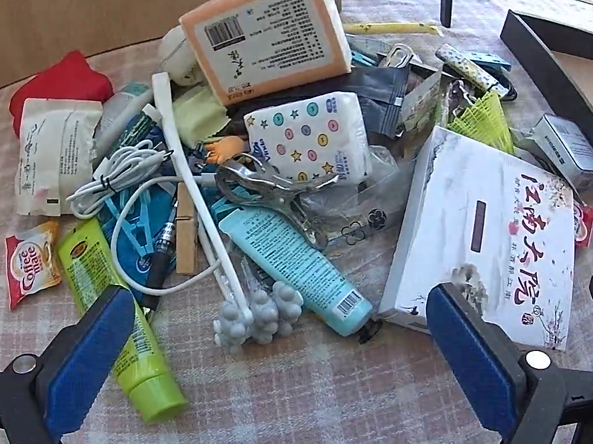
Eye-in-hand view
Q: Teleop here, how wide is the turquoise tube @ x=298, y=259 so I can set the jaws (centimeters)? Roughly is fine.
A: 3 cm
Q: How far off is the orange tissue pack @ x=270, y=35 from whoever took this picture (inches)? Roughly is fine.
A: 9 in
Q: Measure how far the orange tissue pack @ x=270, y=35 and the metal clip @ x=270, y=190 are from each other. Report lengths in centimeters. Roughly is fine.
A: 12 cm
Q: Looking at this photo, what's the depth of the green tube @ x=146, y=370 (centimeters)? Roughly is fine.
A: 16 cm
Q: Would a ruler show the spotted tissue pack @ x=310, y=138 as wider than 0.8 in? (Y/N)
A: Y
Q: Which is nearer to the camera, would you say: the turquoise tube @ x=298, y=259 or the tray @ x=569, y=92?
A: the turquoise tube
